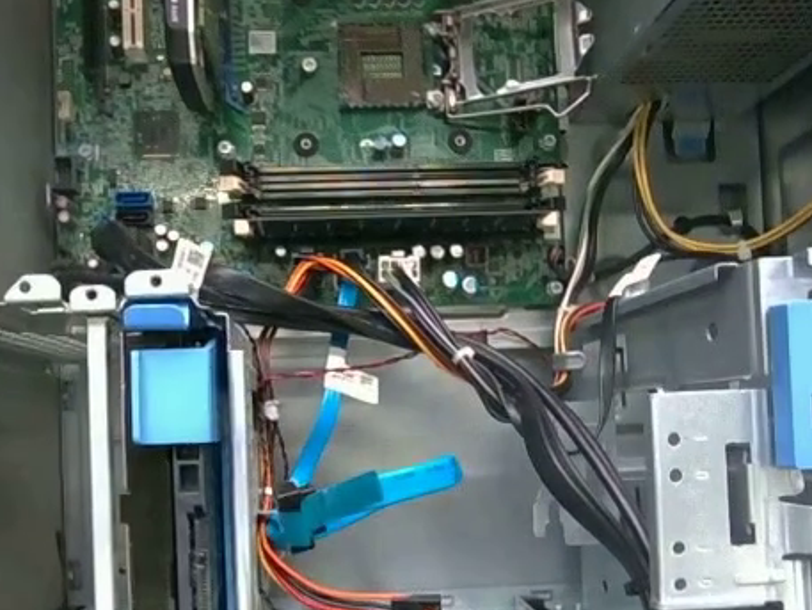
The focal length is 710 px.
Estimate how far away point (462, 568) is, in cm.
35.5
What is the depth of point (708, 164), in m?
0.35
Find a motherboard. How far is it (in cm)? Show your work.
Position in the image: (256, 111)
Endpoints: (57, 137), (562, 137)
Size in pixels = 562 − 57 = 505 px
True size ≈ 24.3 cm
Distance from the camera = focal length × true size ÷ size in pixels = 710 × 24.3 ÷ 505 = 34.2 cm
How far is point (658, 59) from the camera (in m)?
0.29
